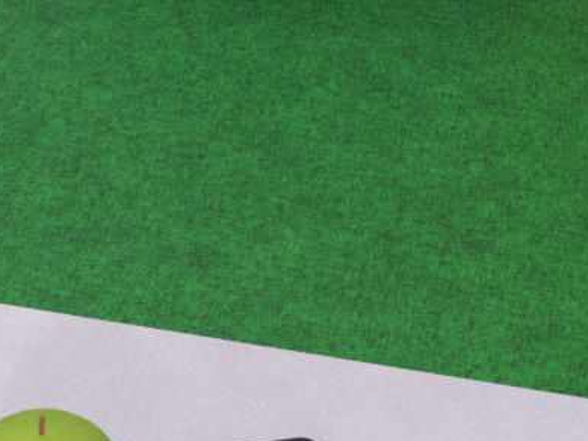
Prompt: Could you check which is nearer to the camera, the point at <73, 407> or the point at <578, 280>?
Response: The point at <73, 407>

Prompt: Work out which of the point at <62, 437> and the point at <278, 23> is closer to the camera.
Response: The point at <62, 437>

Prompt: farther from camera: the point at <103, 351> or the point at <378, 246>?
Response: The point at <378, 246>

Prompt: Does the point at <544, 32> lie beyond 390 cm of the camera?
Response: No

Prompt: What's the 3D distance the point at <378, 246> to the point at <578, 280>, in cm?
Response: 23 cm

